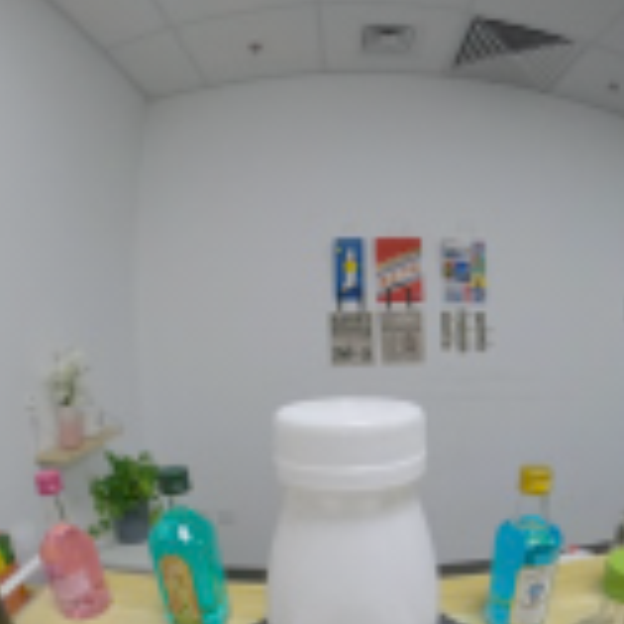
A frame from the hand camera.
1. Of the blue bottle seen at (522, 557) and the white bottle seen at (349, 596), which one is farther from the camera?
the blue bottle
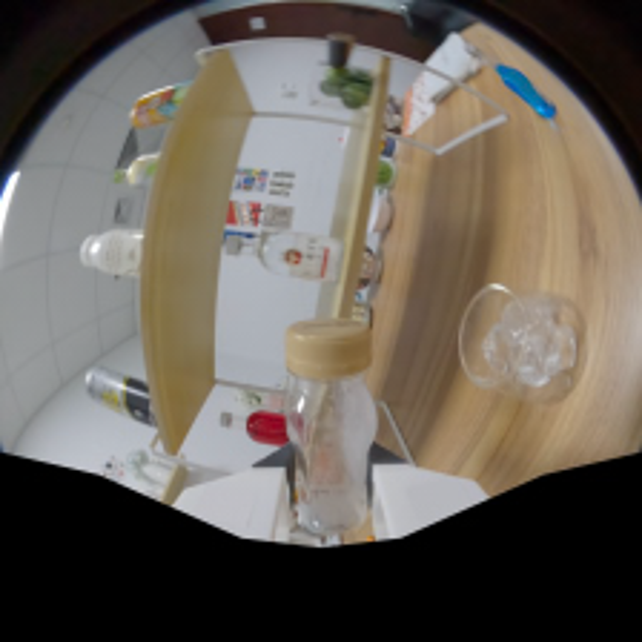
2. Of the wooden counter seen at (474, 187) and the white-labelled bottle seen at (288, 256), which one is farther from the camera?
the wooden counter
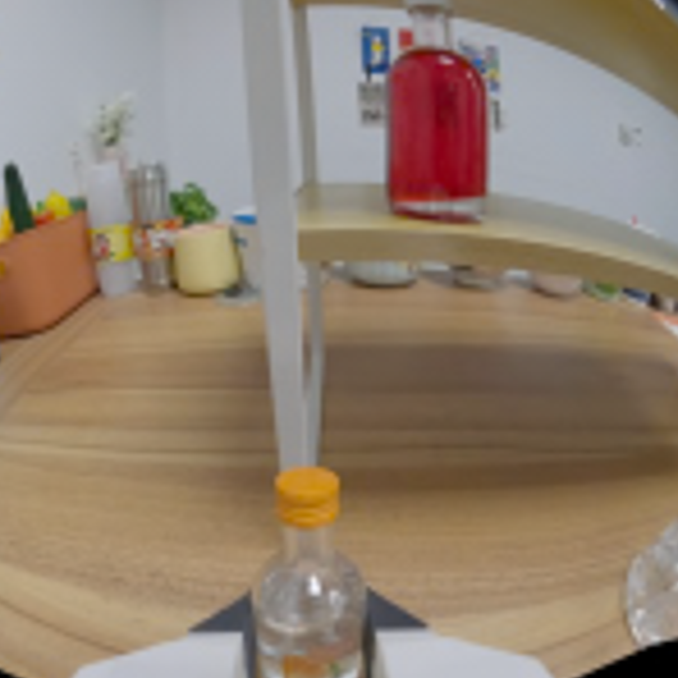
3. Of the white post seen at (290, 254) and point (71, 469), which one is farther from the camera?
point (71, 469)
